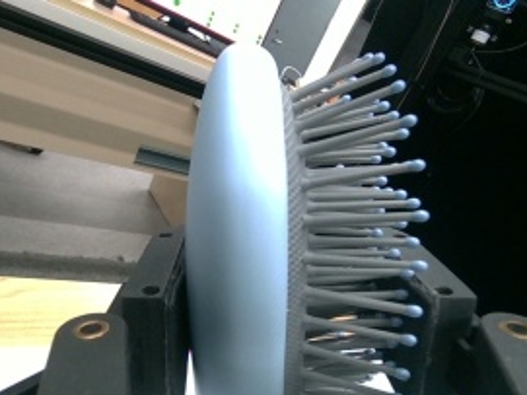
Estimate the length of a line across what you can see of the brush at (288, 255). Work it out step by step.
Real span ≈ 4.7 cm
Edges: (187, 255), (399, 255)
Span in pixels = 399 − 187 = 212 px
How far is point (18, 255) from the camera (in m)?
1.315
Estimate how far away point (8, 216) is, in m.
1.459
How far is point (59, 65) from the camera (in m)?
1.124
